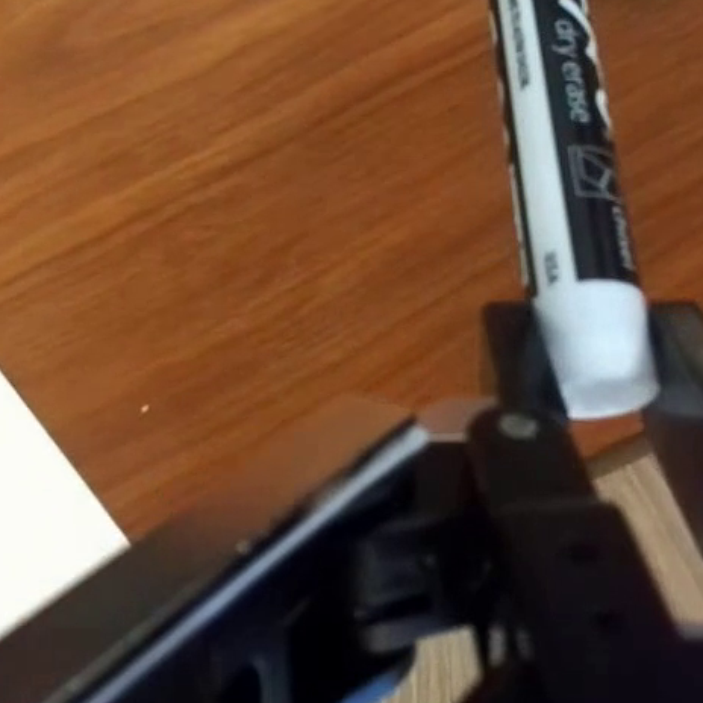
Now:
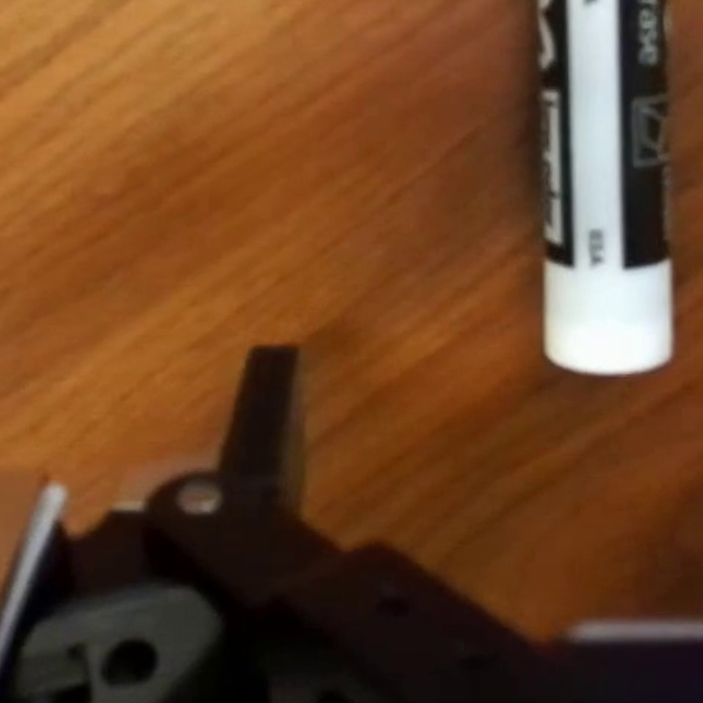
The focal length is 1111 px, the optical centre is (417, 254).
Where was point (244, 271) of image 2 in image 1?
[420, 216]
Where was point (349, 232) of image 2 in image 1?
[472, 201]
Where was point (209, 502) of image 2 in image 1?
on the gripper
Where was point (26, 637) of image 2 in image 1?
on the gripper
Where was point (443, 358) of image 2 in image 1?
[508, 262]
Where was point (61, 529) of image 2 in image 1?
on the gripper
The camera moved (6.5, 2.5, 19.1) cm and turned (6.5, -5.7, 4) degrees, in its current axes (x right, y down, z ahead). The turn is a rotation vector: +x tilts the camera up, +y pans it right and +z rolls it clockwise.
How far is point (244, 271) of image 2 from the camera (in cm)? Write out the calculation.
Match in image 1: (420, 216)
Lens distortion: small
Corrected for the turn = (420, 216) rotated by (-6.5, 5.7, -4) degrees = (533, 338)
Parallax in x = 533 - 244 = 289 px
Pixels from centre = 533 - 417 = 116 px
Depth = (focal length · move right - pixels from centre · move ahead) / parallax = (1111 · 6.5 - 116 · 19.1) / 289 = (7221.5 - 2215.6) / 289 = 5005.9 / 289 = 17.3 cm
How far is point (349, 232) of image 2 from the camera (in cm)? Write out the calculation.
Match in image 1: (472, 201)
Lens distortion: small
Corrected for the turn = (472, 201) rotated by (-6.5, 5.7, -4) degrees = (584, 320)
Parallax in x = 584 - 349 = 235 px
Pixels from centre = 584 - 417 = 167 px
Depth = (focal length · move right - pixels from centre · move ahead) / parallax = (1111 · 6.5 - 167 · 19.1) / 235 = (7221.5 - 3189.7) / 235 = 4031.8 / 235 = 17.2 cm
